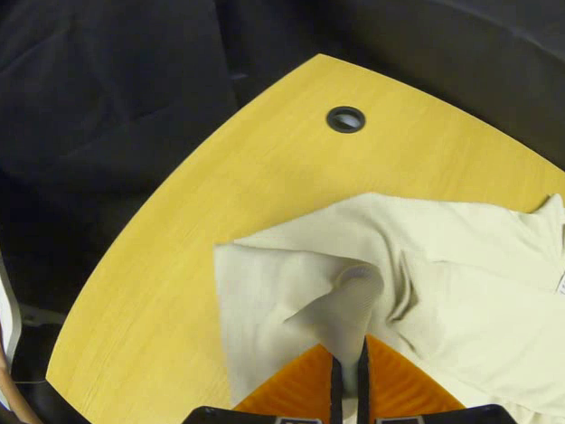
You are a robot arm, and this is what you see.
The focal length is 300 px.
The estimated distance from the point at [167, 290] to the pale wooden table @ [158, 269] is 30 mm.
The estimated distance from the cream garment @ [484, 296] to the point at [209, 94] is 746 mm.
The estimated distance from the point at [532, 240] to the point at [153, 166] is 941 mm.
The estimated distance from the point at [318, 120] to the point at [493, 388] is 426 mm.
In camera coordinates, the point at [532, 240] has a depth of 243 mm.
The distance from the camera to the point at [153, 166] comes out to 840 mm.
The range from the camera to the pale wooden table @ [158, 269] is 306 mm.
